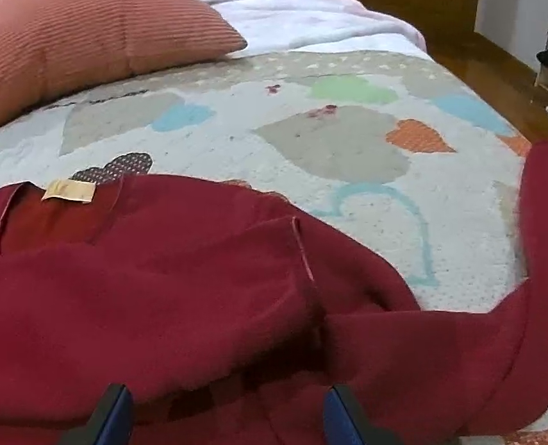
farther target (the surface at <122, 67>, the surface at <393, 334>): the surface at <122, 67>
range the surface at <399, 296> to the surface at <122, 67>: 41.2 centimetres
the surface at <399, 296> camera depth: 18.7 centimetres
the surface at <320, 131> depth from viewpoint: 33.4 centimetres
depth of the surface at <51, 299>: 17.8 centimetres
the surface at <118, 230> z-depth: 24.1 centimetres
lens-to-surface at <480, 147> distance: 32.9 centimetres
